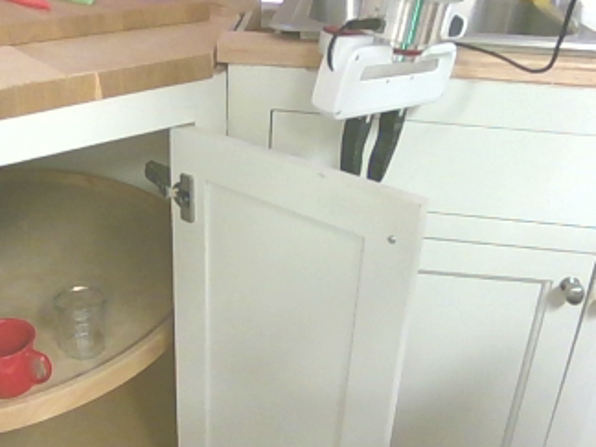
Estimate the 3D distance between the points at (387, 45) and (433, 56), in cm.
9.5
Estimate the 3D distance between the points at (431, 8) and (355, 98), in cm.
11.1
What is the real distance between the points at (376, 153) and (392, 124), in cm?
4.2
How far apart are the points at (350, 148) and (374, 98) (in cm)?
6.4
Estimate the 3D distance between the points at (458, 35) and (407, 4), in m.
0.109
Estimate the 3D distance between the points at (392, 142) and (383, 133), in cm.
1.5
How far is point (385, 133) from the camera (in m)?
0.805
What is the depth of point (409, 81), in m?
0.766
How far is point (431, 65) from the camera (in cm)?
78.7
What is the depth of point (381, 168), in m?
0.819
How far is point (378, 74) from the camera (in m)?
0.726
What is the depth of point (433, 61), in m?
0.786
